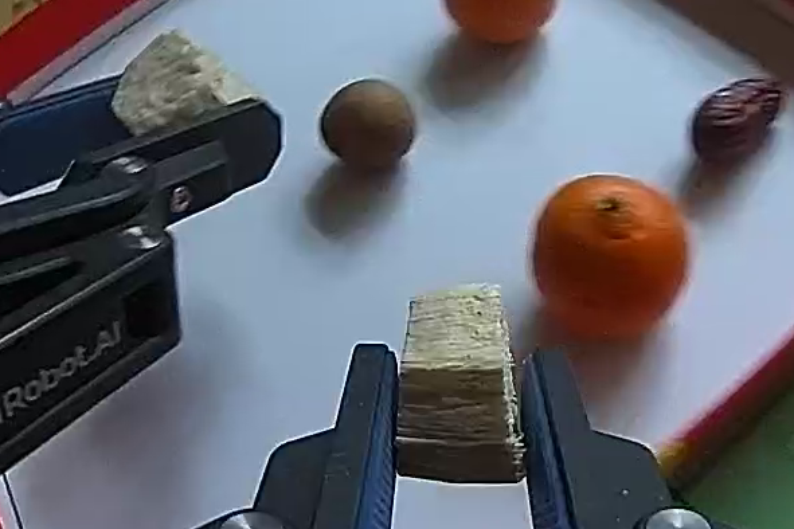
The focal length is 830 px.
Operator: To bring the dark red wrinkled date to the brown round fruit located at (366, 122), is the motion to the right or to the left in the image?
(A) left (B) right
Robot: (A)
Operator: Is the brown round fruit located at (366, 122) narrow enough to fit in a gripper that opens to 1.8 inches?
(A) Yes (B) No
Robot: (A)
